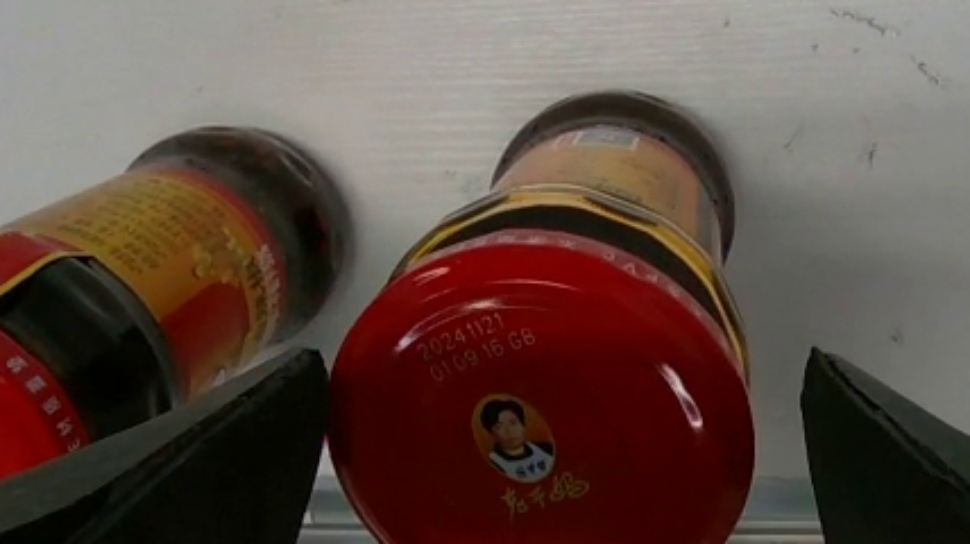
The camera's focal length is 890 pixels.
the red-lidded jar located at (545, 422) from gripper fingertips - 0.8 in
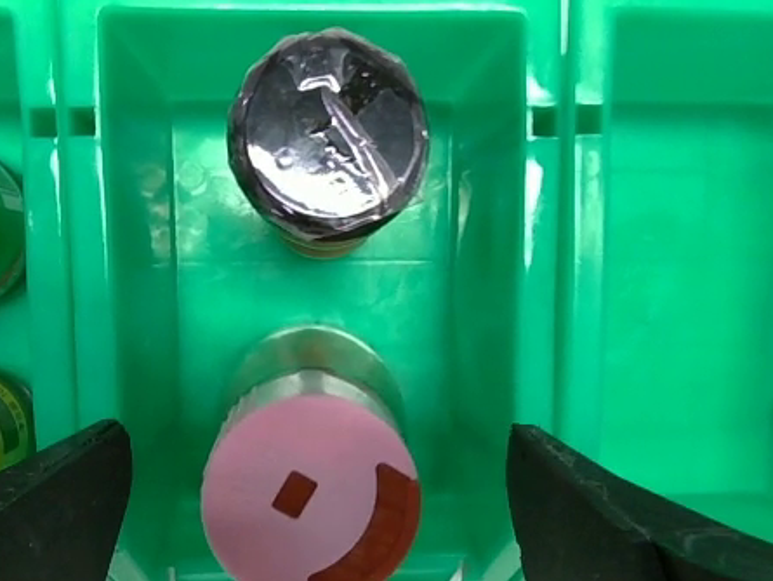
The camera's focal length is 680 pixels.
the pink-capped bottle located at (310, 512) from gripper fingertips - 0.6 in
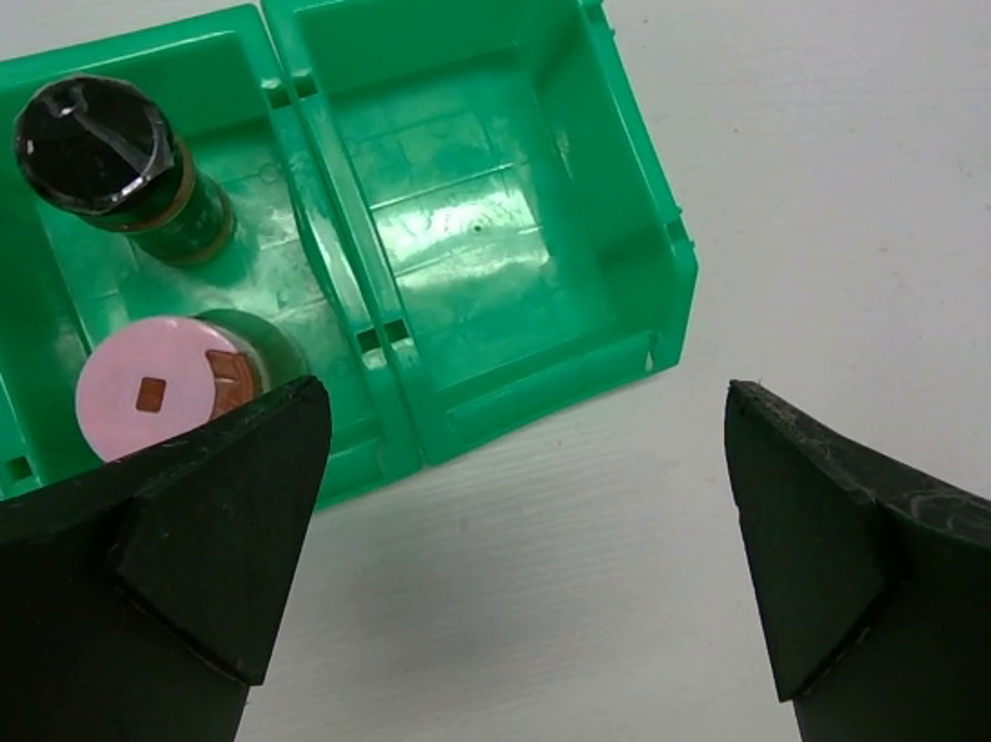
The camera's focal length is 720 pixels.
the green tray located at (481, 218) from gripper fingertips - 7.7 in
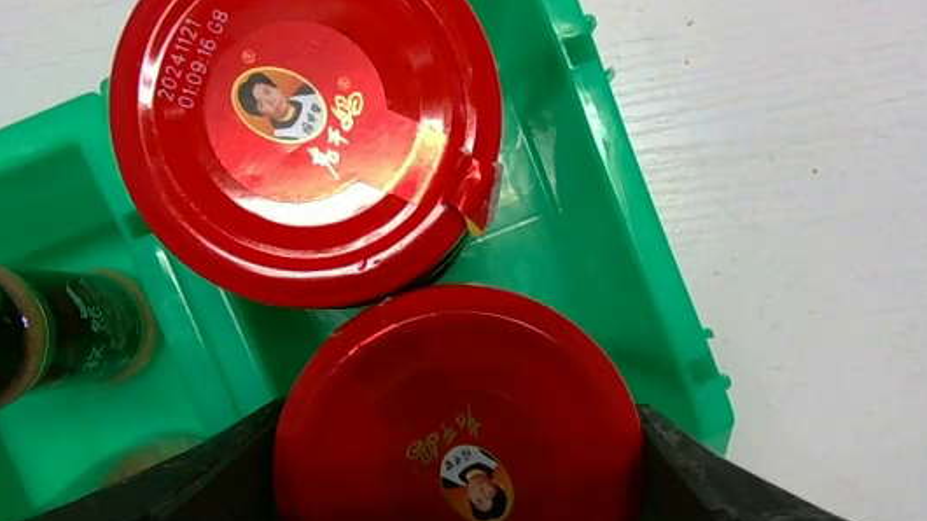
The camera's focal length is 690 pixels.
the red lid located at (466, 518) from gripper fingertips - 1.3 in
